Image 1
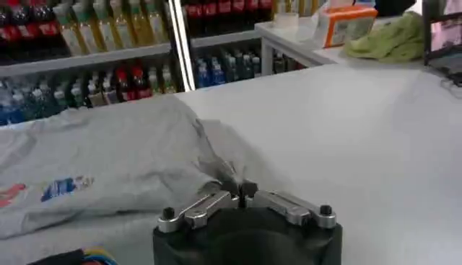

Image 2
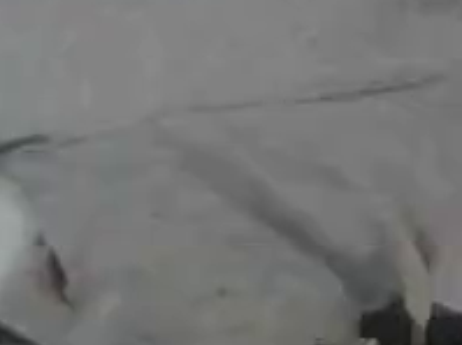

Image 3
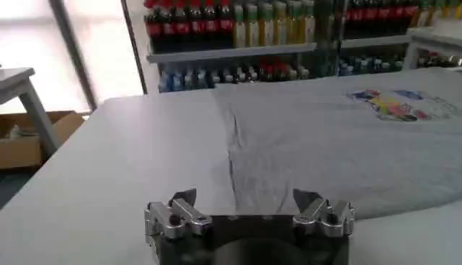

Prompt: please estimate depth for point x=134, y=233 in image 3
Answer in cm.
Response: 22.2cm

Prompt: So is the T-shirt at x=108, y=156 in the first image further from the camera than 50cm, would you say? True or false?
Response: False

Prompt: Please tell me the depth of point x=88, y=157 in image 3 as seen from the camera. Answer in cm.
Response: 33.3cm

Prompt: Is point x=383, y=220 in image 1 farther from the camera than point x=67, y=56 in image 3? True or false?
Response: False

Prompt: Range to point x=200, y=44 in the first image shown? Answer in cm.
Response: 112.7cm

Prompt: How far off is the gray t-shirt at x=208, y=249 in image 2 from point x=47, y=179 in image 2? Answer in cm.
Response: 6.6cm

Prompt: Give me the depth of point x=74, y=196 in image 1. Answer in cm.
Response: 26.1cm

